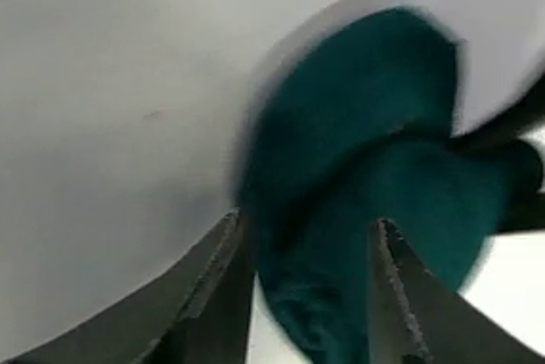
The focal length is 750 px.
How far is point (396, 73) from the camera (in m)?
0.208
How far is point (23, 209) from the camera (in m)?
0.155
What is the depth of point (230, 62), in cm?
18.3
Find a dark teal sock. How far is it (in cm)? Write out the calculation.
Location: (348, 146)
Endpoints: (276, 92), (460, 284)
Size in pixels = √((460 - 276)² + (284 - 92)²) = 266 px
Actual size ≈ 7.1 cm
Depth = focal length × actual size / size in pixels = 750 × 7.1 / 266 = 20.0 cm
